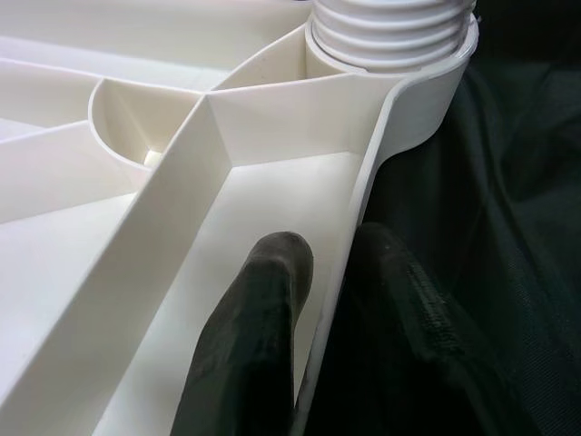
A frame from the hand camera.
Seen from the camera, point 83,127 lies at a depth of 4.4 inches.
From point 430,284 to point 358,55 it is 2.8 inches.
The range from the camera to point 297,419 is 2.5 inches.
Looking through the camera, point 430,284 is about 2.7 inches away.
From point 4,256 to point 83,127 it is 2.7 inches.
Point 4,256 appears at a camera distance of 5.4 inches.
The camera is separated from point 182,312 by 4.8 inches.
